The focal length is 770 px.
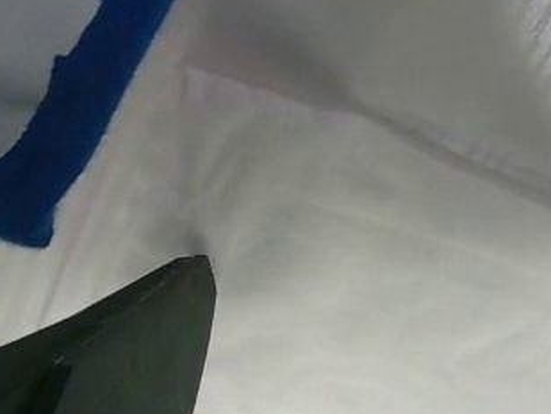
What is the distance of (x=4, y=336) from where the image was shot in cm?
17.0

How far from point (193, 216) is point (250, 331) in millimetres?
30

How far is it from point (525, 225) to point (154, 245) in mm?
75

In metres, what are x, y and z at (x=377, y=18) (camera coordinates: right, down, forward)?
(0.018, -0.033, 0.133)

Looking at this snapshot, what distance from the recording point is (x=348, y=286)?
0.163m

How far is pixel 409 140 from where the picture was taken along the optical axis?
14.5 centimetres

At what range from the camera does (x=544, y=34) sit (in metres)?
0.134

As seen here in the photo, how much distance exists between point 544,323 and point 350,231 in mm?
52

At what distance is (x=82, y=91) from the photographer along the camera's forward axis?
74 mm

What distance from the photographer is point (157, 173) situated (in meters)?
0.150

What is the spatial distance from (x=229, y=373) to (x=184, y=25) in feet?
0.257

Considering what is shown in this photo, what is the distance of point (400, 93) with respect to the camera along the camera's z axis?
0.460 ft

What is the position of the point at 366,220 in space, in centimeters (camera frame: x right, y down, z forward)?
(1.9, 0.3, 15.4)

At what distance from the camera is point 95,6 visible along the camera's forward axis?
69mm

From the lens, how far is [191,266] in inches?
5.70

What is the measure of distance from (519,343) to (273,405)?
5.8cm

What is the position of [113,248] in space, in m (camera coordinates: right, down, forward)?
(-0.030, 0.008, 0.159)
